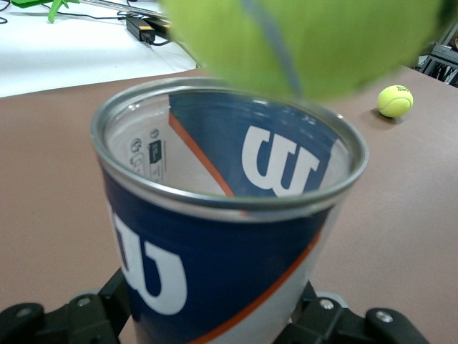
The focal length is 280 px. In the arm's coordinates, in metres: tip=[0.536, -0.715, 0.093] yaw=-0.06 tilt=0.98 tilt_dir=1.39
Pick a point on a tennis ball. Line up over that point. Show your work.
Tennis ball: pixel (308, 43)
Where the gripper would land: (198, 341)
Gap right in the picture ≈ 0.019 m
Gap up in the picture ≈ 0.024 m
Picture right, in the arm's axes = (cos(yaw), sin(yaw)) = (cos(-0.06), sin(-0.06)) = (0.998, -0.060)
Picture up, in the arm's axes = (-sin(yaw), cos(yaw)) = (0.060, 0.998)
Move = gap right · picture right + gap up · picture up = 0.019 · (0.998, -0.060) + 0.024 · (0.060, 0.998) = (0.020, 0.023) m
Goal = tip + move = (0.536, -0.715) + (0.020, 0.023) = (0.556, -0.692) m
Length of the move = √(0.020² + 0.023²) = 0.030 m
Lined up to begin with (within 0.02 m)? 0.030 ≥ 0.02, so no
